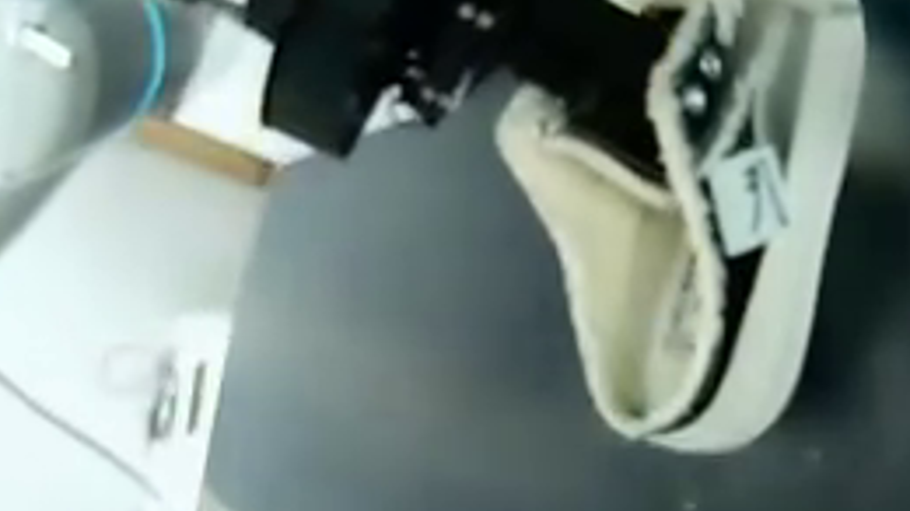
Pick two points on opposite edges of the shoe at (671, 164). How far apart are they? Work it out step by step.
True span: about 13.8 cm
Opposite edges: (498, 128), (834, 198)
Apparent span = sqrt((834 - 498)^2 + (198 - 128)^2) = 343 px
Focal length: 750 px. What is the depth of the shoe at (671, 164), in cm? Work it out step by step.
Depth = focal length * true span / apparent span = 750 * 13.8 / 343 = 30.2 cm
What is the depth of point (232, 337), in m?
0.80
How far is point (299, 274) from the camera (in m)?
0.69
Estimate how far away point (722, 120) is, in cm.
25.0
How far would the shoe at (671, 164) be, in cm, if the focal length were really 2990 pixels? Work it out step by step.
Depth = focal length * true span / apparent span = 2990 * 13.8 / 343 = 120.3 cm
